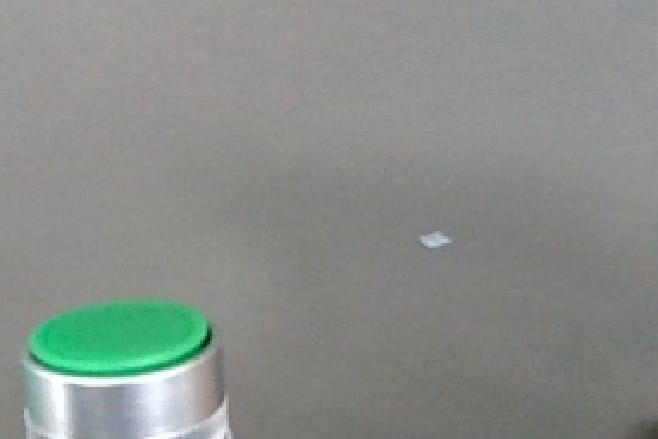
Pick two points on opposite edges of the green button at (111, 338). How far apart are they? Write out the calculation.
True size ≈ 2.5 cm
Edges: (32, 338), (208, 338)
Apparent size = 208 − 32 = 176 px
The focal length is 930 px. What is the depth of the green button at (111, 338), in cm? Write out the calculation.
Depth = focal length × true size / apparent size = 930 × 2.5 / 176 = 13.2 cm
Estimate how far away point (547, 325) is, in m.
0.340
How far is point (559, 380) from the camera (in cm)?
34.7
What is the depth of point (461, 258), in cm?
33.4
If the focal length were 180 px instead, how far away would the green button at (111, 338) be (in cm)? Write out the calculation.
Depth = focal length × true size / apparent size = 180 × 2.5 / 176 = 2.6 cm
